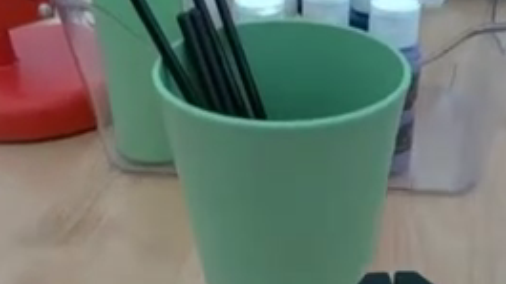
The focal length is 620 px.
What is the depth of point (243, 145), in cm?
18.5
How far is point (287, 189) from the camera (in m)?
0.20
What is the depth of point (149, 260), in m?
0.31
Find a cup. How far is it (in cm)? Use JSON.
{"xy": [291, 189], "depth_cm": 19.7}
